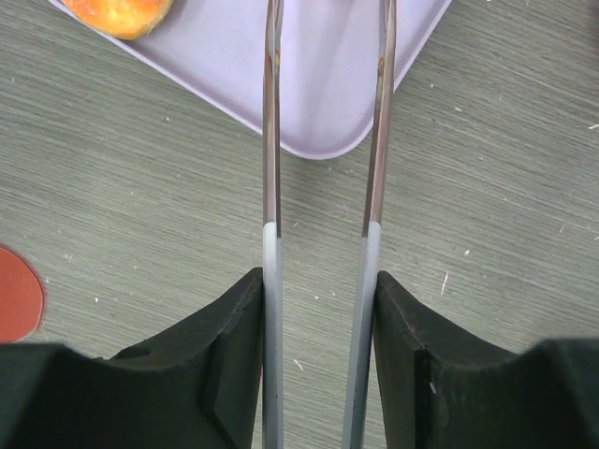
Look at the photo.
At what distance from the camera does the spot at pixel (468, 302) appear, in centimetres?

26.4cm

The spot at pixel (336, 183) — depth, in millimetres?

256mm

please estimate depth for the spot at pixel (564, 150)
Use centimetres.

24.1cm

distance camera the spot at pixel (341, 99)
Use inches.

9.6in

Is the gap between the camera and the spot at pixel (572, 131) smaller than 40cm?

yes

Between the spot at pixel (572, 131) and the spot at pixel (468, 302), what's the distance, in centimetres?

12.6cm

